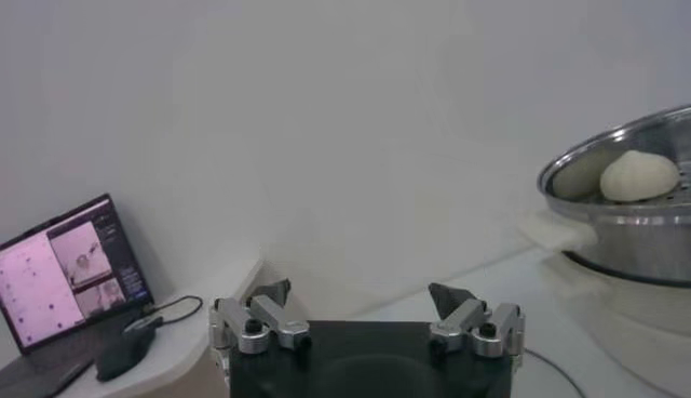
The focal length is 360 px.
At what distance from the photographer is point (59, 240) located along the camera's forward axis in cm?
75.1

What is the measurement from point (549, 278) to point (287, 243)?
490 mm

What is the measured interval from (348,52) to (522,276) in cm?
51.2

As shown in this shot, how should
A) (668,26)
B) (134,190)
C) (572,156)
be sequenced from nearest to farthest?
(572,156) → (668,26) → (134,190)

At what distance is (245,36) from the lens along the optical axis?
2.138ft

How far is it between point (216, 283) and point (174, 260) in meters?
0.142

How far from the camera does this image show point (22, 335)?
0.797 m

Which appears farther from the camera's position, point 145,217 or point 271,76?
point 145,217

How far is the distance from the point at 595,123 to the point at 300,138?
1.784ft

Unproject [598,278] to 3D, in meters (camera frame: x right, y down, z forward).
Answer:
(0.251, 0.078, 0.351)

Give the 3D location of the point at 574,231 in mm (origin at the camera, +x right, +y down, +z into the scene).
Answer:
(221, 30, 342)

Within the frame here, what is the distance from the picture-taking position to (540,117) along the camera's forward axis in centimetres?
64.5

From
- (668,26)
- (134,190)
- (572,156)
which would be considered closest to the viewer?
(572,156)

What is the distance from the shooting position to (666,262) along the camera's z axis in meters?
0.288

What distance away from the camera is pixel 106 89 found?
2.275ft

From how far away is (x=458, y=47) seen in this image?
2.062ft

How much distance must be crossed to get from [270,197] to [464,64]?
1.460ft

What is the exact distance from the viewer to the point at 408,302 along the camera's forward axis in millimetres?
724

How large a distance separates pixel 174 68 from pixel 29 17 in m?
0.291

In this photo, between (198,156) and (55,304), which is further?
(55,304)

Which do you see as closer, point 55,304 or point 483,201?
point 483,201

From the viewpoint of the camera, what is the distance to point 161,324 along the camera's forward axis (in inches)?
23.59

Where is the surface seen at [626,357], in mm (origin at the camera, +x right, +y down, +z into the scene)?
(300, 168, 377)
